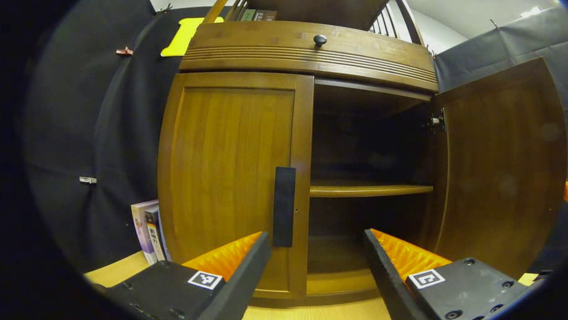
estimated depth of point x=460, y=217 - 0.243m
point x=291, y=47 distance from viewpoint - 0.324m
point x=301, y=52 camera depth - 0.323m
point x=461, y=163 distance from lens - 0.253m
